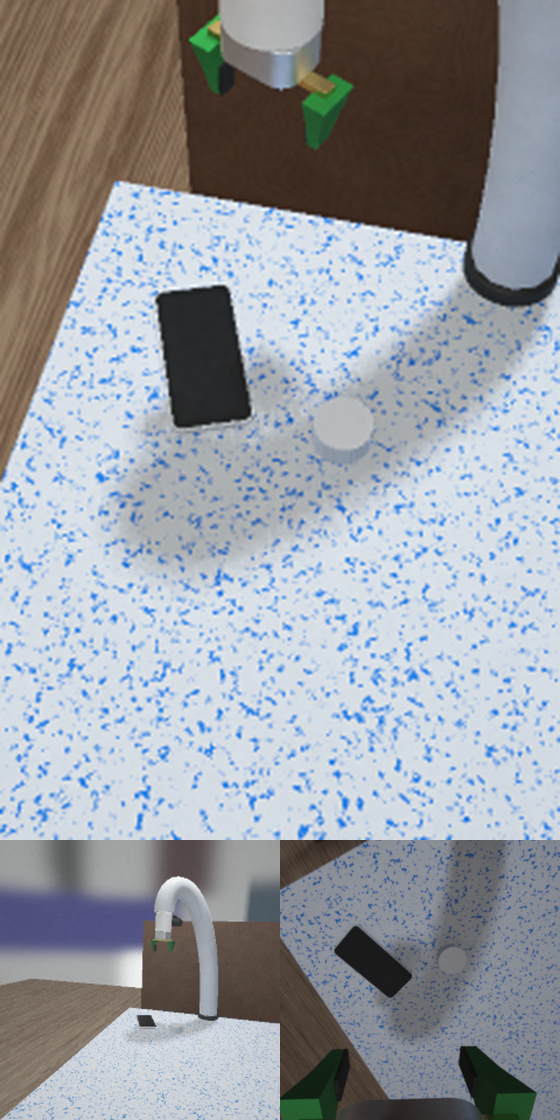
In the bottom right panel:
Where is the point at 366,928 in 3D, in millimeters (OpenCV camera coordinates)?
(-98, -94, 396)

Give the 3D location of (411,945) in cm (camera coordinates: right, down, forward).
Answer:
(-1.8, -6.4, 41.6)

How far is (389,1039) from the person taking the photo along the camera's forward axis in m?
0.485

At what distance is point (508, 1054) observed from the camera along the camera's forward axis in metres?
0.530

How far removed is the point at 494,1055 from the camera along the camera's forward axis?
528mm

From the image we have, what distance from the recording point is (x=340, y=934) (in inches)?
15.53

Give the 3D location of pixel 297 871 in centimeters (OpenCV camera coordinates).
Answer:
(-60.2, -53.6, 104.0)

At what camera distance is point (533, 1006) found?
1.604 feet

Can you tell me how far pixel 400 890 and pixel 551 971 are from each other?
1.093 ft

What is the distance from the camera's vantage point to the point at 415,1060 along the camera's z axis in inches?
20.19

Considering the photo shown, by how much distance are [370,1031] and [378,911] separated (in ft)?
0.823

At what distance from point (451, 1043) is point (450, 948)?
226 millimetres

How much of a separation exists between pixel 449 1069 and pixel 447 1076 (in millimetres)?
21

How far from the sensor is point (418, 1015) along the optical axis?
47.0 centimetres

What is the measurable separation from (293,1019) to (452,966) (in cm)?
127.5

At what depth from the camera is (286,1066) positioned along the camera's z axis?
1440 millimetres

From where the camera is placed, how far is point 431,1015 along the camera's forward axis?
0.474 metres
